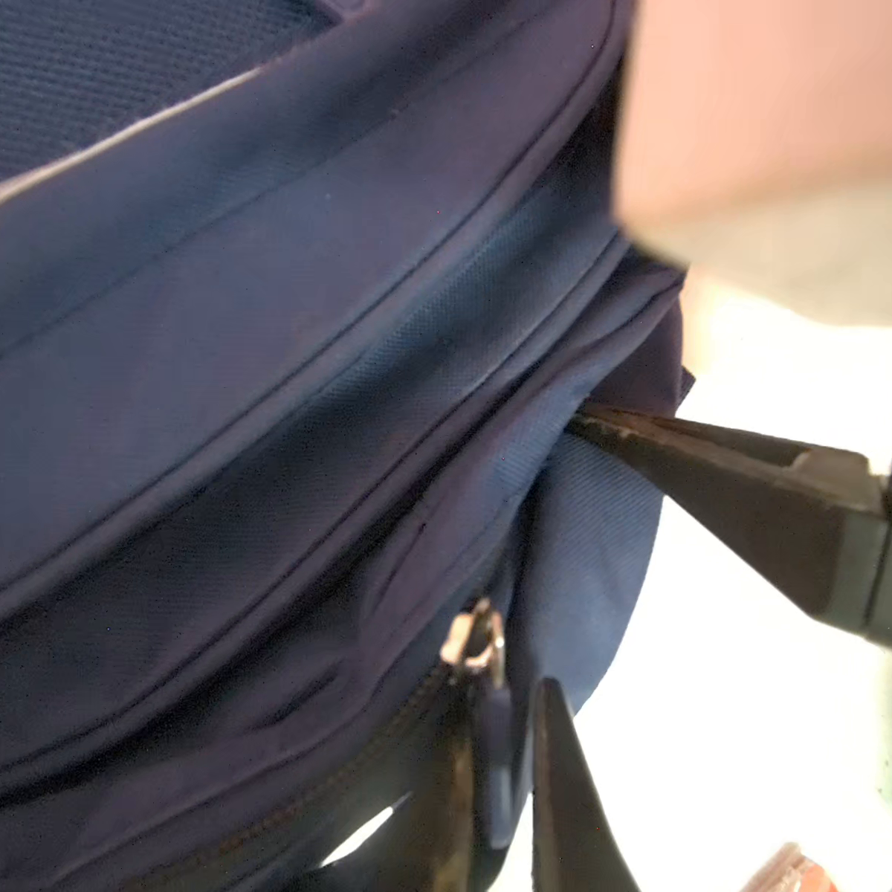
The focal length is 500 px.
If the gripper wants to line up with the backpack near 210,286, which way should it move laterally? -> left
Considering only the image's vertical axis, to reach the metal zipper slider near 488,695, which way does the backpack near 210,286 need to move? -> down
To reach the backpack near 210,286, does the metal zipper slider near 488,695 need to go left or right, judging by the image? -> left
